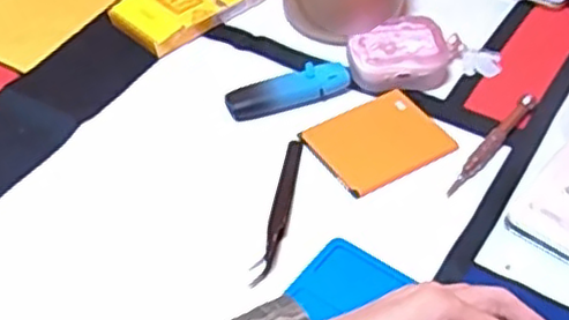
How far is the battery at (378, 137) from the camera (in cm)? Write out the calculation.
Opposite edges: (300, 135), (456, 149)
Actual span across the line of sight: about 9.9 cm
Span in the image = sqrt((456 - 300)^2 + (149 - 135)^2) = 157 px
Focal length: about 760 px
Distance from the camera = focal length * actual span / span in the image = 760 * 9.9 / 157 = 47.9 cm
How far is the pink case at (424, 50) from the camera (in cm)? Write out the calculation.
Opposite edges: (348, 61), (499, 55)
Actual span across the line of sight: about 10.3 cm
Span in the image = sqrt((499 - 348)^2 + (61 - 55)^2) = 151 px
Distance from the camera = focal length * actual span / span in the image = 760 * 10.3 / 151 = 51.8 cm
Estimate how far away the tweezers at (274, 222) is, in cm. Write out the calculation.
Opposite edges: (299, 140), (260, 282)
Actual span across the line of sight: about 8.7 cm
Span in the image = sqrt((299 - 260)^2 + (282 - 140)^2) = 147 px
Distance from the camera = focal length * actual span / span in the image = 760 * 8.7 / 147 = 45.0 cm
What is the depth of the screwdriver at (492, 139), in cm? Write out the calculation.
Opposite edges: (532, 96), (447, 195)
Actual span across the line of sight: about 8.2 cm
Span in the image = sqrt((532 - 447)^2 + (195 - 96)^2) = 130 px
Distance from the camera = focal length * actual span / span in the image = 760 * 8.2 / 130 = 47.9 cm
